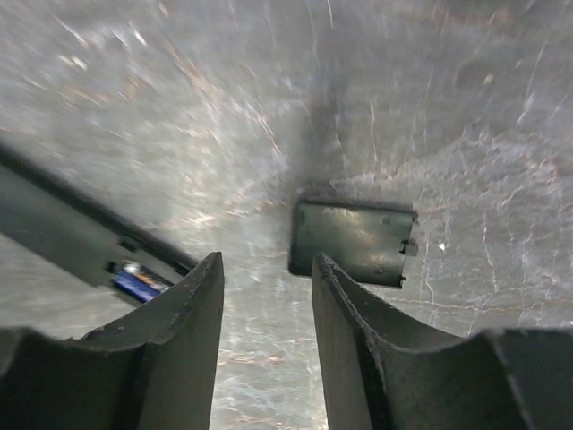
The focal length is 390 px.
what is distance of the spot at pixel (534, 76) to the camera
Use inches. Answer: 6.3
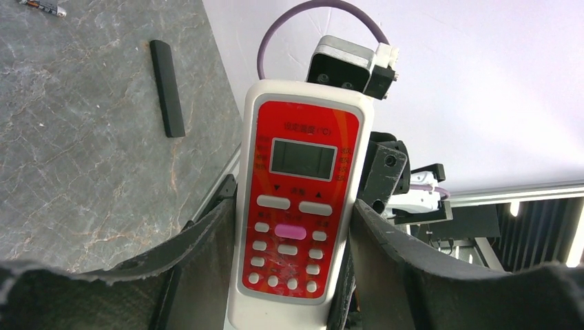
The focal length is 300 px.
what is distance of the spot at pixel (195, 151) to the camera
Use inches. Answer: 21.2
